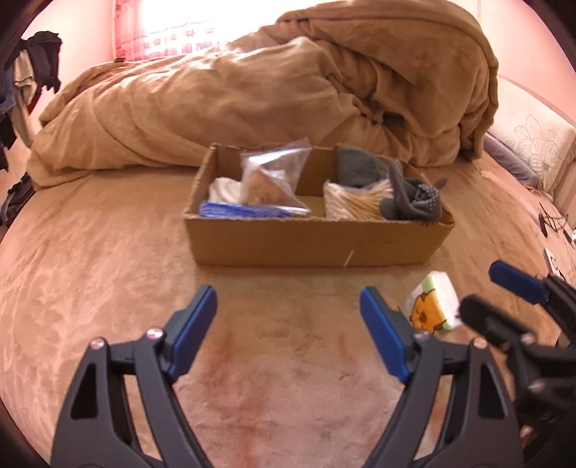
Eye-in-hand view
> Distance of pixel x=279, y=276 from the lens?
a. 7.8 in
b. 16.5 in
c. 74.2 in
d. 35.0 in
a
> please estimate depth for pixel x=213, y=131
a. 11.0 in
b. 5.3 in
a
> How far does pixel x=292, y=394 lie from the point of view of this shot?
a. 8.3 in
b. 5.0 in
b
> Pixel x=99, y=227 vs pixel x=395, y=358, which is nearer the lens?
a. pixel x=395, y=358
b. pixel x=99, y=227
a
